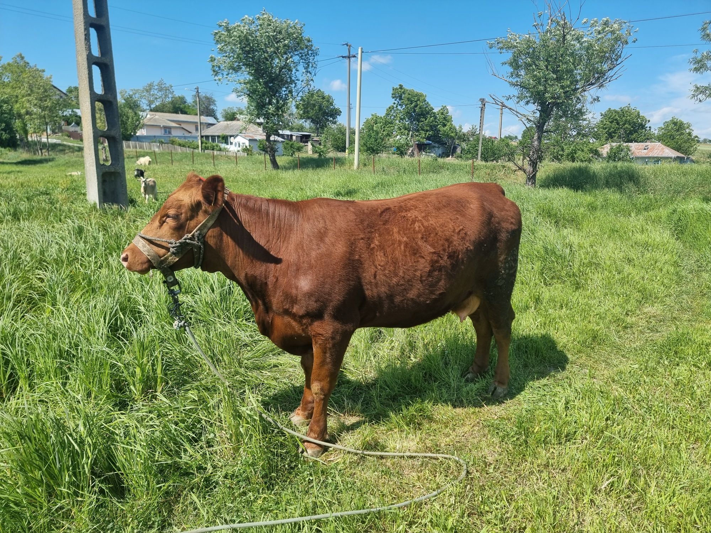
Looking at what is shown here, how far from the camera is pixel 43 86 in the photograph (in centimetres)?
3875

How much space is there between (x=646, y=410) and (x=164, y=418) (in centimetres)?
356

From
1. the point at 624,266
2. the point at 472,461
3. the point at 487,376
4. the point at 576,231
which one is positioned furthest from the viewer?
the point at 576,231

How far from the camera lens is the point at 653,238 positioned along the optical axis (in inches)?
305

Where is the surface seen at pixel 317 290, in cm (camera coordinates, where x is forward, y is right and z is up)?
(279, -24, -15)

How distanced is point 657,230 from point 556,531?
788 cm

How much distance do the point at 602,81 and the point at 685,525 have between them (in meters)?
16.5

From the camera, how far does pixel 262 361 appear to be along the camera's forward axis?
418 cm

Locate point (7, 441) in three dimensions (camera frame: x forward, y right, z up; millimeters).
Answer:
(2553, -2032, -1022)

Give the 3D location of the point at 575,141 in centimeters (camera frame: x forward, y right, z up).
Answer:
(1664, 840, 476)

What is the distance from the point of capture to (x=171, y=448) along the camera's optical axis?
2836 millimetres

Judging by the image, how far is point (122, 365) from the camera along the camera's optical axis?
3449 mm

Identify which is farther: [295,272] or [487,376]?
[487,376]

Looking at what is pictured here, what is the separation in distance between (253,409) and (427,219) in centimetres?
187

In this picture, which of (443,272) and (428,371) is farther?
(428,371)

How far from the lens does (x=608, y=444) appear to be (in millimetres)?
3008

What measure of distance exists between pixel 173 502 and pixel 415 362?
2.39 meters

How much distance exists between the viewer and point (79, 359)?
11.4 ft

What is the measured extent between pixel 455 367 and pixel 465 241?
4.66 feet

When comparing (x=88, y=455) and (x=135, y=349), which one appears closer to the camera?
(x=88, y=455)

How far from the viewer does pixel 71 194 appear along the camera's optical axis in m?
10.6

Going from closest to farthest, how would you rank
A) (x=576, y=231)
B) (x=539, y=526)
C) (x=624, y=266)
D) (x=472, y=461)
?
(x=539, y=526)
(x=472, y=461)
(x=624, y=266)
(x=576, y=231)

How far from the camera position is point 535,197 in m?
10.5
